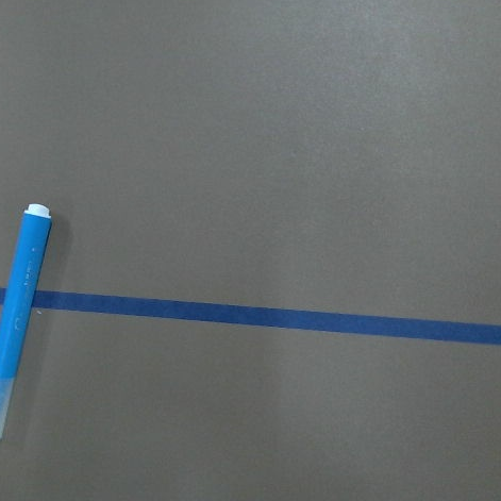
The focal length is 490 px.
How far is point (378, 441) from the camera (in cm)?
25.5
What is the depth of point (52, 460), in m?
0.276
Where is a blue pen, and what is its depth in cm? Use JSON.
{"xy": [35, 224], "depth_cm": 27.1}
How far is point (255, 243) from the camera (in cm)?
26.8
